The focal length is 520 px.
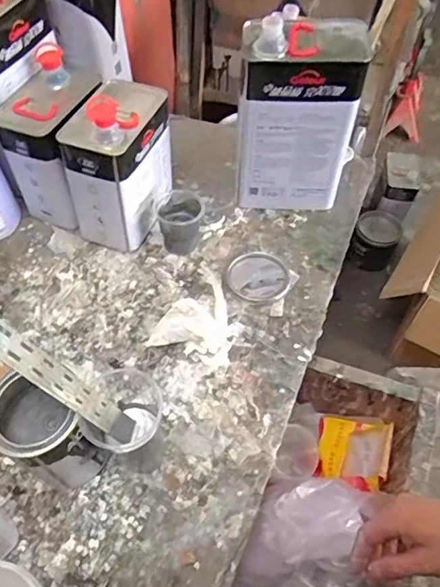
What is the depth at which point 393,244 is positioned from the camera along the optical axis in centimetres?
173.8

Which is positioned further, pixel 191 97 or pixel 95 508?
pixel 191 97

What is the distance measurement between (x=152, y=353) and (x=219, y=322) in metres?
0.105

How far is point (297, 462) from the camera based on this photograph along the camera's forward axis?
740 mm

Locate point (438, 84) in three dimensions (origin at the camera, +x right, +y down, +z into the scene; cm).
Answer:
(90.6, -86.4, 227.5)

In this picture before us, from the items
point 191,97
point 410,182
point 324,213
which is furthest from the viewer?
point 410,182

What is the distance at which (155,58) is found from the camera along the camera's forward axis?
1.230m

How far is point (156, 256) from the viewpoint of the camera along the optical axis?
2.675ft

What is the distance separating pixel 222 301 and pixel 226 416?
180 mm

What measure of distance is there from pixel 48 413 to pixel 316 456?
0.369 meters

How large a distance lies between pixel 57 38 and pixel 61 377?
605 mm

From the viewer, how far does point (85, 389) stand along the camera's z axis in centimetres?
51.7

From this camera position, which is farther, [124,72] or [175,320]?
[124,72]

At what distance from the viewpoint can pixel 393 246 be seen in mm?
1736

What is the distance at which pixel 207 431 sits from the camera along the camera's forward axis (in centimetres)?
63.7

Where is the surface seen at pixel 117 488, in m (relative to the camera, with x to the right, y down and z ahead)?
(-0.122, 0.232, 0.594)

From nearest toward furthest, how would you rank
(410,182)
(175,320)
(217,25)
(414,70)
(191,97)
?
(175,320), (217,25), (191,97), (410,182), (414,70)

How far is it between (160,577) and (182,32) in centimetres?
114.0

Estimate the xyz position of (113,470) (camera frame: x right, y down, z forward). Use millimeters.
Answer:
(-129, 215, 606)

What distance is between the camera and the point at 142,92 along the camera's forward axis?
75.6cm

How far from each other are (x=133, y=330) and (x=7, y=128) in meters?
0.340

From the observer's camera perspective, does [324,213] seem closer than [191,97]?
Yes

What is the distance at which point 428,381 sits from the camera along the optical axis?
121.9 cm
